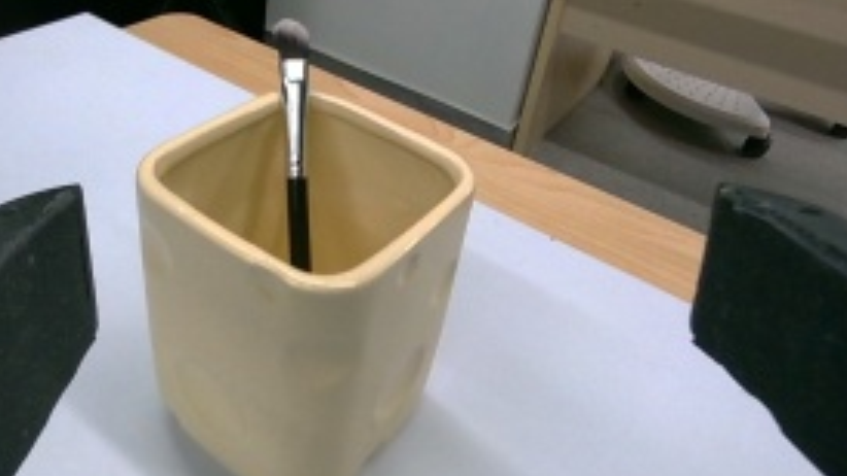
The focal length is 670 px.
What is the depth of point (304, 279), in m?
0.160
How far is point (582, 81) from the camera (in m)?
1.739
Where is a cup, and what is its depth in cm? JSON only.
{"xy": [301, 307], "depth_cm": 16.2}
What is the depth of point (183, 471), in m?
0.232
